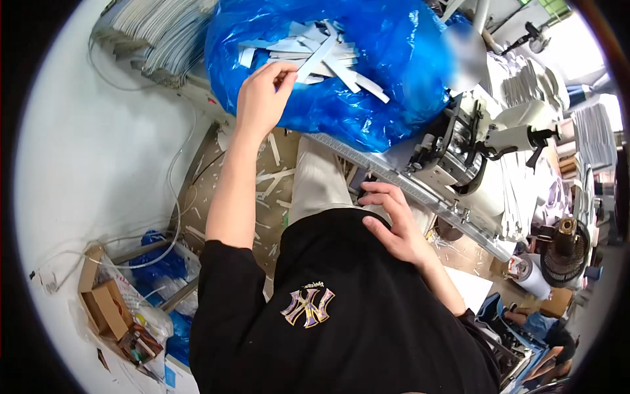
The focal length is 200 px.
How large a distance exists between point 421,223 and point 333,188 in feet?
0.966

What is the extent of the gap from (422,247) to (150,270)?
3.722 ft

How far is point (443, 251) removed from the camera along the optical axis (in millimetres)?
1240

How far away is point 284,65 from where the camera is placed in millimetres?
275

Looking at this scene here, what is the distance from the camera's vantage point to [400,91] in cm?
39.6

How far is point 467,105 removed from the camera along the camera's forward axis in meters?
0.343

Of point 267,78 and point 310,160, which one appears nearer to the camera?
point 267,78

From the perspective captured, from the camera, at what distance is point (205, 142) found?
3.481 ft

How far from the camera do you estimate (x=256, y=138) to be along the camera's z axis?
0.974ft

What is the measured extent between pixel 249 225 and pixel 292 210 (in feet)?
0.744

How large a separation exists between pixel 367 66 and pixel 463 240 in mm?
1492

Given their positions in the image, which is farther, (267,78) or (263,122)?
(263,122)

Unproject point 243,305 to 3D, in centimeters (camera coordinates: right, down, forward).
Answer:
(-10.0, 14.0, 21.2)

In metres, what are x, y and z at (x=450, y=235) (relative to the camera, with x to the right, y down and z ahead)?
(0.817, 0.264, 1.088)

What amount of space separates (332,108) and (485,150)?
343mm

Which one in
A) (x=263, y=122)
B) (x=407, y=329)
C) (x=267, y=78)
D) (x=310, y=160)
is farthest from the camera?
(x=310, y=160)

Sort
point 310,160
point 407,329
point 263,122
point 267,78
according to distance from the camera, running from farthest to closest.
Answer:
point 310,160 > point 263,122 > point 267,78 > point 407,329

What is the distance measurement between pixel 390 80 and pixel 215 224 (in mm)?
464

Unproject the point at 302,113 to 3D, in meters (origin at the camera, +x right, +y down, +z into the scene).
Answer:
(-0.047, -0.185, 0.434)

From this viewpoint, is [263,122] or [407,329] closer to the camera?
[407,329]

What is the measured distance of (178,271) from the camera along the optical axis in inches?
33.93

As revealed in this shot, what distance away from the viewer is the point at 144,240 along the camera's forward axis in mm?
762

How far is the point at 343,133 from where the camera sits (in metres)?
0.453
